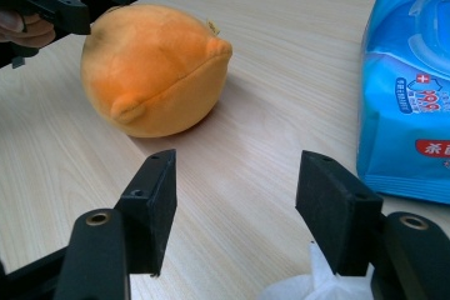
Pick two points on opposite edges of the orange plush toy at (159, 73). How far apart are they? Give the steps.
Physical size ≈ 12.0 cm
Endpoints: (83, 54), (222, 89)
Apparent size = sqrt((222 - 83)^2 + (89 - 54)^2) = 143 px
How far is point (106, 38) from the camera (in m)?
0.215
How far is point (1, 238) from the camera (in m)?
0.229
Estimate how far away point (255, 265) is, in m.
0.171
